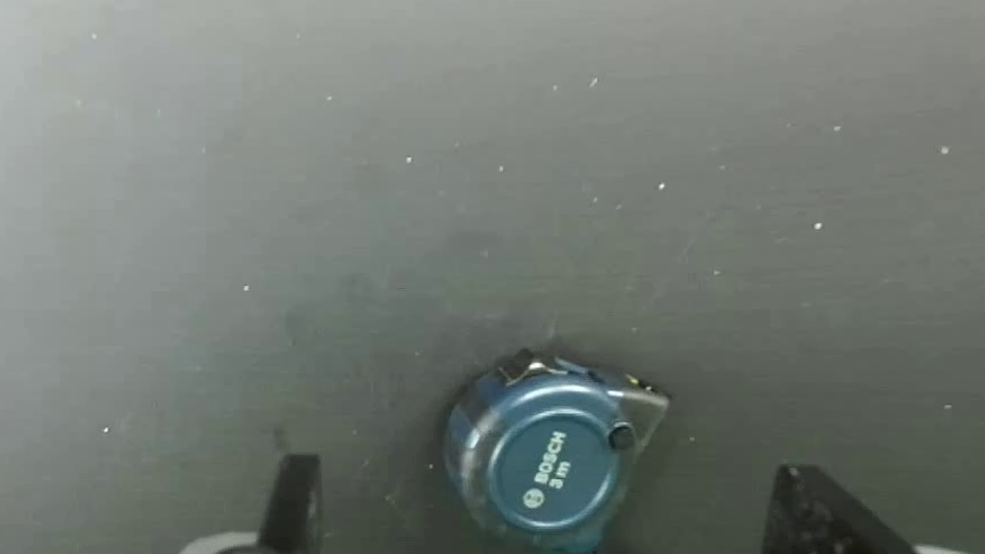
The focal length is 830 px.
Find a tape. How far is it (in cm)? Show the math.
Pixel: (553, 457)
Edge pixels: (455, 401), (627, 486)
Size in the image = √((627 − 455)² + (486 − 401)²) = 192 px
Physical size ≈ 6.0 cm
Distance from the camera = focal length × physical size ÷ size in the image = 830 × 6.0 ÷ 192 = 25.9 cm
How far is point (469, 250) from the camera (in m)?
0.270
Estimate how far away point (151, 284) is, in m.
0.264
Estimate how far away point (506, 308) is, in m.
0.277
